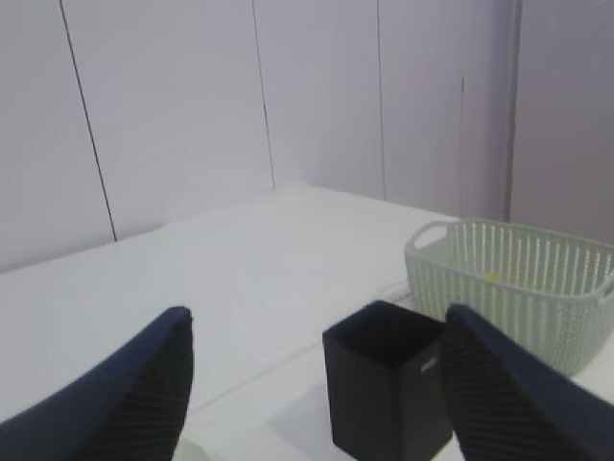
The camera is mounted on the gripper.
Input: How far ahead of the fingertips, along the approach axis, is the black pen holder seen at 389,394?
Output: I'd say 7 in.
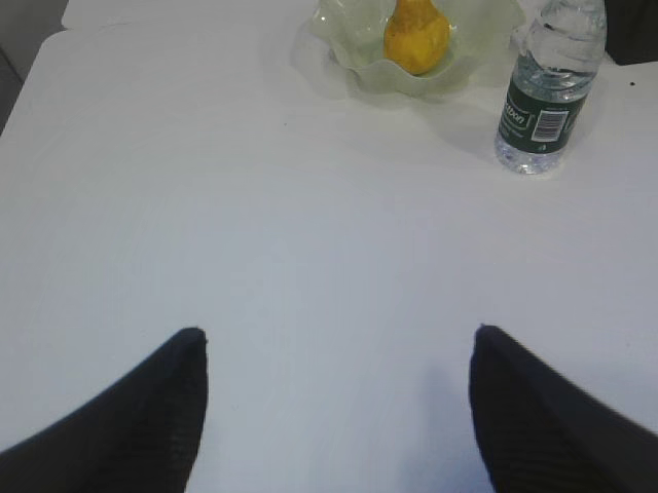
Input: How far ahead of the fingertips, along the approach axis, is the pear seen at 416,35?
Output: I'd say 17 in.
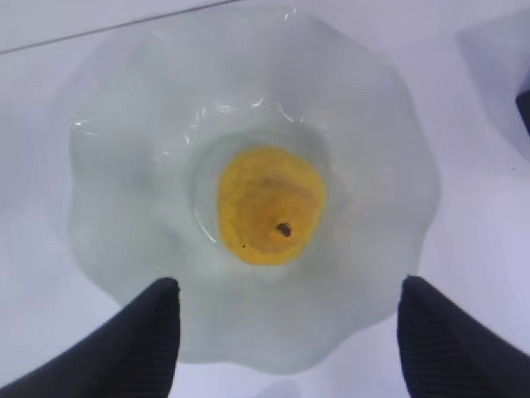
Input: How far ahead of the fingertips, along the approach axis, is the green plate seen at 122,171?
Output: I'd say 7 in.
